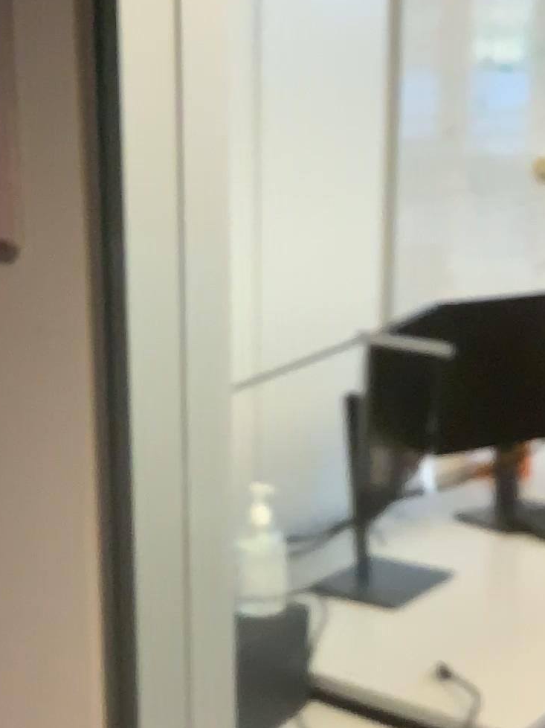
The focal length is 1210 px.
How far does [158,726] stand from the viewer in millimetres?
715

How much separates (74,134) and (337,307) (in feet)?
6.03

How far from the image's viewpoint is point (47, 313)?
0.68 m

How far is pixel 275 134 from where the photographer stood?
244 cm

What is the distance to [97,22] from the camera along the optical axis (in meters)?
0.64

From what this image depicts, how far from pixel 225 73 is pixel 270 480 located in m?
1.79

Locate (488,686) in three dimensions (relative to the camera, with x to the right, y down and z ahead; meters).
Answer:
(0.33, 0.50, 1.85)

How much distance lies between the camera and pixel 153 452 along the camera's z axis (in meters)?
0.69

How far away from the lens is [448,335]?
2.32 m

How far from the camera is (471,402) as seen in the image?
7.51 feet

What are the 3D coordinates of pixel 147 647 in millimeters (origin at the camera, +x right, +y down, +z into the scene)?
(-74, 168, 706)

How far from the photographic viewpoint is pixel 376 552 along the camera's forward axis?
98.4 inches

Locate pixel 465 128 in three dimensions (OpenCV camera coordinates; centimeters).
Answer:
(34, -41, 218)

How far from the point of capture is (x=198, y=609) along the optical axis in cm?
72
